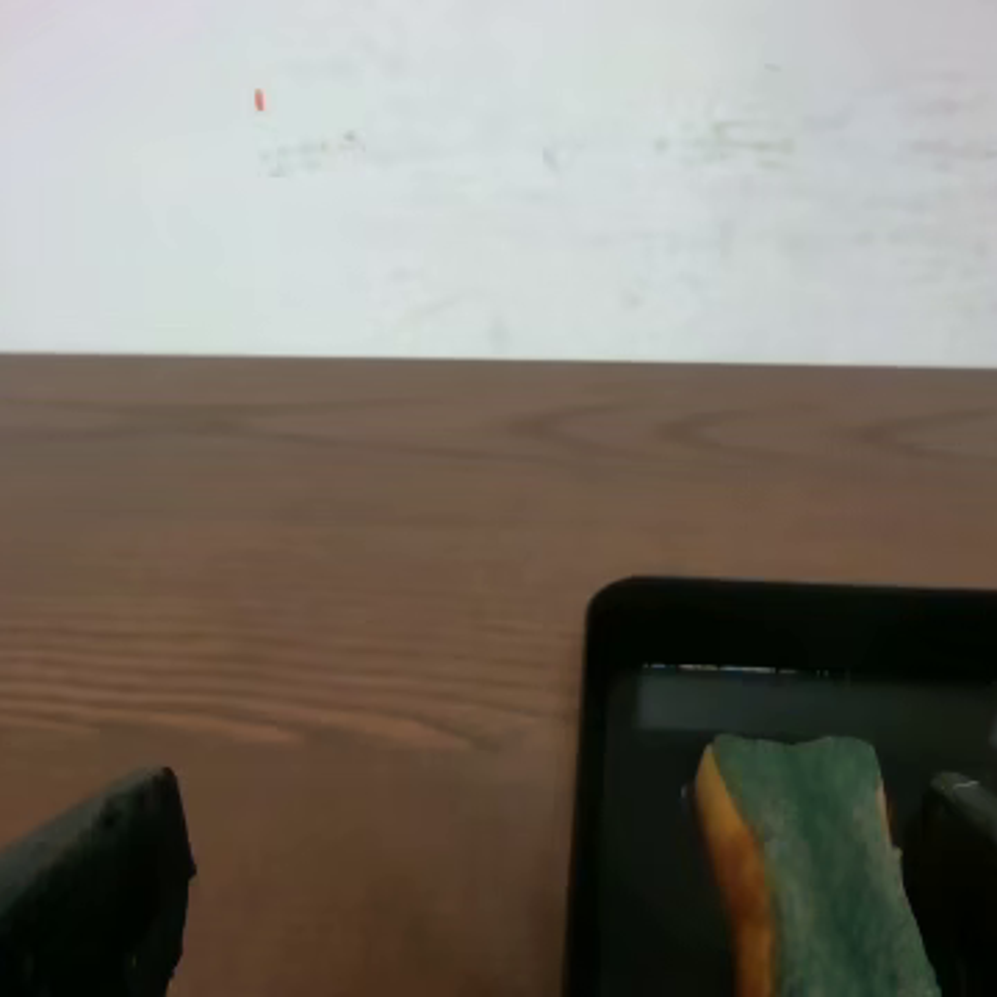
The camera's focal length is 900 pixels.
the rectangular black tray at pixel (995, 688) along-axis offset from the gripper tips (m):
0.201
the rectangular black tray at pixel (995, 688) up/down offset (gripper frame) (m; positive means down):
0.140
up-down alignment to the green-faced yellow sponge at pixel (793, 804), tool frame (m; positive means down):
0.119
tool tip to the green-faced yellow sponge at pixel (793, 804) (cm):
18.4
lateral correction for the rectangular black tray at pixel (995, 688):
right
